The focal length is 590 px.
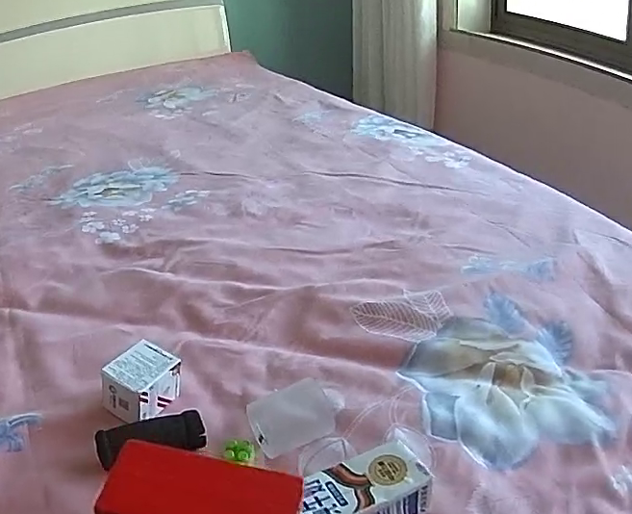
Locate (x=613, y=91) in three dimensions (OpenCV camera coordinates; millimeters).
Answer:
(840, -509, 1478)

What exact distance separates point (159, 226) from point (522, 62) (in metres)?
1.422

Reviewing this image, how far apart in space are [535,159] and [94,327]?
158.7 centimetres

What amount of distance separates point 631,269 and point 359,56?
1784 mm

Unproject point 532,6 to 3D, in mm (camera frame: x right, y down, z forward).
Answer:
(783, -922, 1870)

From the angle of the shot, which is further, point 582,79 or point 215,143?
point 582,79

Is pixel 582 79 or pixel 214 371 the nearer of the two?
pixel 214 371

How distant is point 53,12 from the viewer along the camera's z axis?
5.957ft

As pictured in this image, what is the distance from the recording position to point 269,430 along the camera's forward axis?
0.437 metres

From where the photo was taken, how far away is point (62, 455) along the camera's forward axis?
0.424 m

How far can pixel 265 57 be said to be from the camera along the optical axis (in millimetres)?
2329

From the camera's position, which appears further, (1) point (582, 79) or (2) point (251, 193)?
(1) point (582, 79)

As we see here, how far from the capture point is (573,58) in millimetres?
1623

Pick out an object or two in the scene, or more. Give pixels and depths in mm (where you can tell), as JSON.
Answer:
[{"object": "pink bed", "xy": [99, 237], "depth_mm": 797}, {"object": "black roll", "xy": [158, 430]}, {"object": "green brick", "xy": [240, 450]}, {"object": "small white box", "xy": [139, 377], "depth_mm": 457}, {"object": "milk carton", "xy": [367, 498], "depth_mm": 361}, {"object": "clear plastic cup", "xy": [290, 420]}]

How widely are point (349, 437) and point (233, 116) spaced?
105.2 centimetres

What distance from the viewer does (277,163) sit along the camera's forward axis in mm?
1050

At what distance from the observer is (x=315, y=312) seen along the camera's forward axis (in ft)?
2.027

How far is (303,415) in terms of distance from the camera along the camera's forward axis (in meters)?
0.443
